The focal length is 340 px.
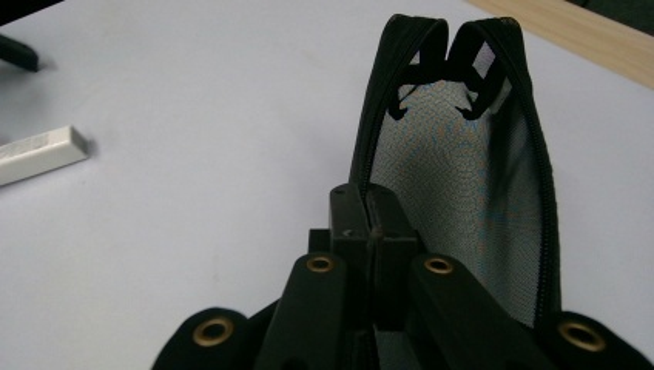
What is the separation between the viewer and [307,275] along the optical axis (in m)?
0.07

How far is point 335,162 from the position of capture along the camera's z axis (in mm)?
227

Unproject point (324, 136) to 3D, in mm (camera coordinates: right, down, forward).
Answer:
(-1, -34, 239)

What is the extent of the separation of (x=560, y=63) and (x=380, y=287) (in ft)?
0.90

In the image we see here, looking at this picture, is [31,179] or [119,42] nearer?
[31,179]

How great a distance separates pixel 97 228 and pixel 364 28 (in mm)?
259

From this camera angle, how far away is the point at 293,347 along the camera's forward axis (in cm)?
4.9

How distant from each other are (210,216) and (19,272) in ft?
0.39

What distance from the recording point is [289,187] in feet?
0.72

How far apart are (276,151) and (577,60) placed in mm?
242

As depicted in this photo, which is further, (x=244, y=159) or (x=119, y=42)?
(x=119, y=42)

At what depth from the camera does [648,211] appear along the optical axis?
193 mm

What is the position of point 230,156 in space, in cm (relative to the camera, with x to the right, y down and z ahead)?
(-6.7, -2.0, 23.6)

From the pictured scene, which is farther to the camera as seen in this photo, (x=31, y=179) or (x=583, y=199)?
(x=31, y=179)

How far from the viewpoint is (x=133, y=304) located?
188 millimetres

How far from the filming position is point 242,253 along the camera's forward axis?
0.652 feet

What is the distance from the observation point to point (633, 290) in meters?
0.17

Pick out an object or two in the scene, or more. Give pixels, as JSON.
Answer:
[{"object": "pouch", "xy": [455, 185]}]
